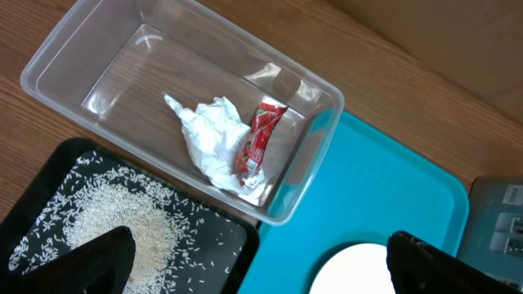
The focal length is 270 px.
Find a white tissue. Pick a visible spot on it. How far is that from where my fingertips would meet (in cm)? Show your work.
Where the fingertips would meet: at (260, 241), depth ≈ 9.5 cm
White tissue: at (215, 131), depth ≈ 34.6 cm
Forward = object depth − fingertip depth = 34.6 − 9.5 = 25.1 cm
Right of the fingertips ≈ -6.1 cm
Down from the fingertips ≈ -5.6 cm
Straight-line distance = √(forward² + right² + down²) = √(25.1² + (-6.1)² + (-5.6)²) = 26.4 cm
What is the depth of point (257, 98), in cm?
40.8
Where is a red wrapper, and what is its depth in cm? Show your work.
Pixel: (270, 113)
Edges: (245, 138), (265, 146)
Apparent size = √((265 − 245)² + (146 − 138)²) = 22 px
True size ≈ 3.1 cm
Depth = focal length × true size ÷ apparent size = 270 × 3.1 ÷ 22 = 38.0 cm
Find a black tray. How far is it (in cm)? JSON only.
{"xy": [50, 182], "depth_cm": 32.7}
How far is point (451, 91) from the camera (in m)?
0.493
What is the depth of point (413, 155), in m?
0.437
